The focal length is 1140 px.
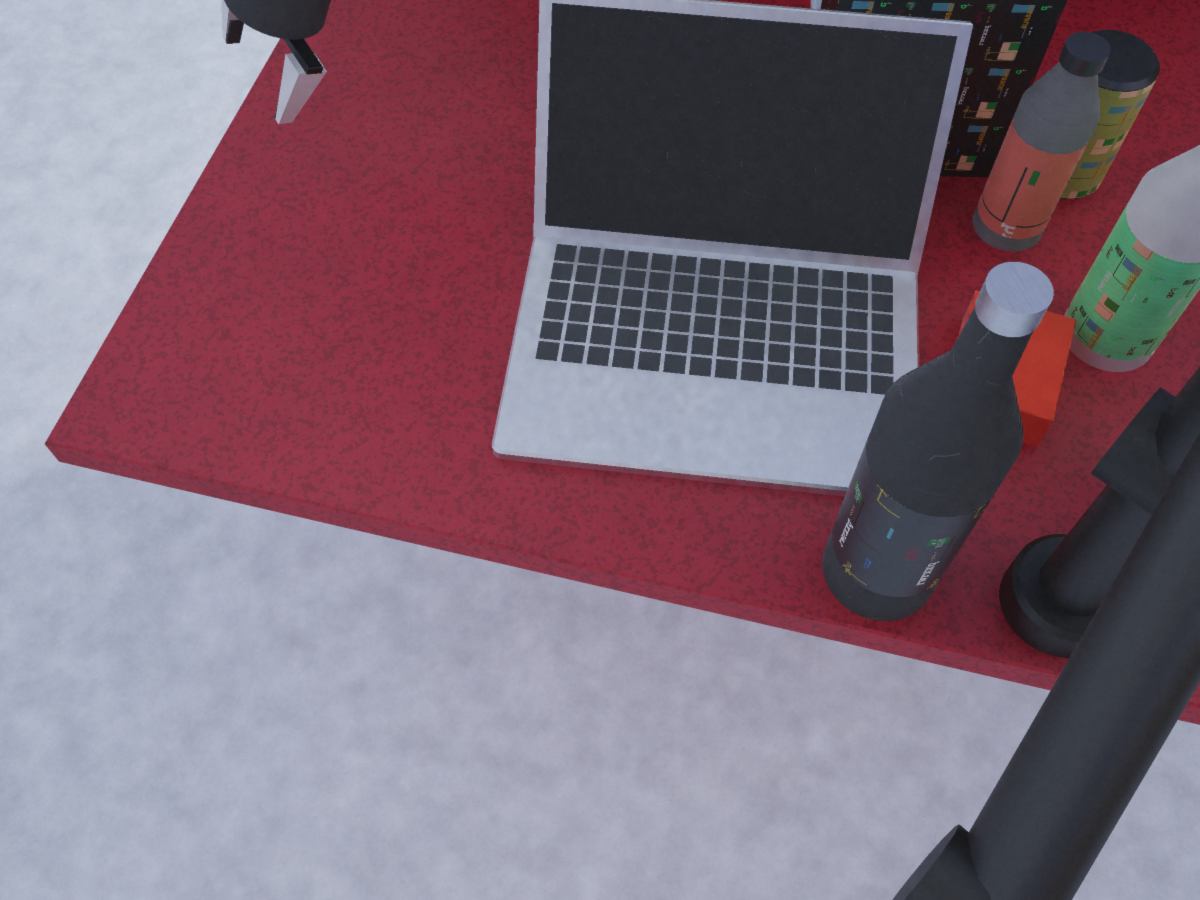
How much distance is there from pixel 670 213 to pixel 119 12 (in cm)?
194.7

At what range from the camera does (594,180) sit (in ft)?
2.87

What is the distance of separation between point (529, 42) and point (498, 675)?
3.001 ft

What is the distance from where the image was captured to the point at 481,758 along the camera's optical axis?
1.57 meters

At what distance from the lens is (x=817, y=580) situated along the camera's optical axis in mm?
765

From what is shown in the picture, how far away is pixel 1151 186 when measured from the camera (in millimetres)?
737

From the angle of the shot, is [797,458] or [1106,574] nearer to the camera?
[1106,574]

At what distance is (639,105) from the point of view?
840 mm

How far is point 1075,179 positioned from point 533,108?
1.492ft

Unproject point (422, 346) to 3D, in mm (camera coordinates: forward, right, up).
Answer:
(863, -135, 79)

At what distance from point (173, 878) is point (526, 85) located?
3.672ft

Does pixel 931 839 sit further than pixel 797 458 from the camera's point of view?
Yes

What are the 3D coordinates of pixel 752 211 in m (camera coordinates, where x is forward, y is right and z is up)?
(0.873, 0.117, 0.183)

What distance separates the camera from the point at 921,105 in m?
0.82

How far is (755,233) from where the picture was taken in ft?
2.89

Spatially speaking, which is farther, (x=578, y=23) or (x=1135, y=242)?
(x=578, y=23)

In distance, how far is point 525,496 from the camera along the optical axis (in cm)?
79.7
